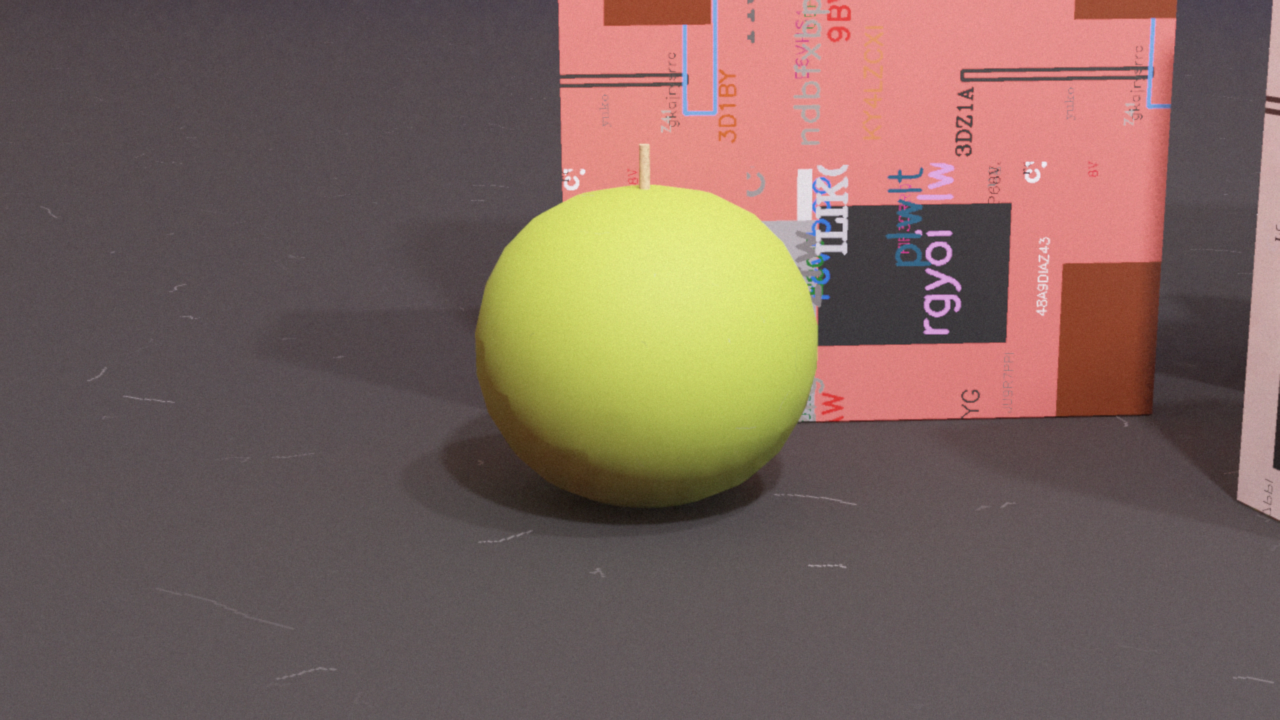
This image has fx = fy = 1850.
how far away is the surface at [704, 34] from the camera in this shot ~18.7 inches
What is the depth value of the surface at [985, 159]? ~19.1 inches
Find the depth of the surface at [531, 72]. ~58.8 inches
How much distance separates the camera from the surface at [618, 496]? ~16.4 inches
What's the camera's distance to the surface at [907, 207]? ~19.2 inches
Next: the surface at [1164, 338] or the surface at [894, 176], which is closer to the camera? The surface at [894, 176]
